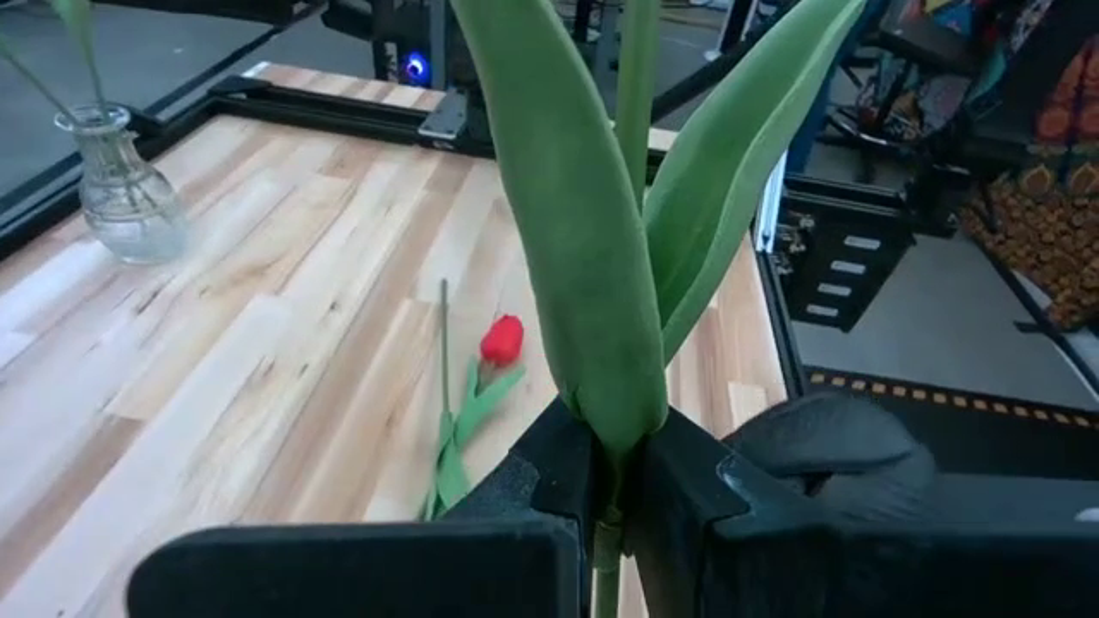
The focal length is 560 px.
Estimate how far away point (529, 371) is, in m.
0.485
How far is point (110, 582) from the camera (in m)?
0.324
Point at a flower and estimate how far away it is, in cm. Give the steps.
Position in the image: (502, 344)
Edges: (502, 316), (502, 366)
Apparent size = 366 - 316 = 50 px
True size ≈ 4.4 cm
Distance from the camera = focal length · true size / apparent size = 560 · 4.4 / 50 = 49.3 cm
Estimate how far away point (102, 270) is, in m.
0.509
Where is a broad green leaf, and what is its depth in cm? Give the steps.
Position in the image: (562, 169)
Edges: (521, 234), (633, 204)
Apparent size = √((633 - 521)² + (234 - 204)²) = 116 px
True size ≈ 1.8 cm
Distance from the camera = focal length · true size / apparent size = 560 · 1.8 / 116 = 8.7 cm
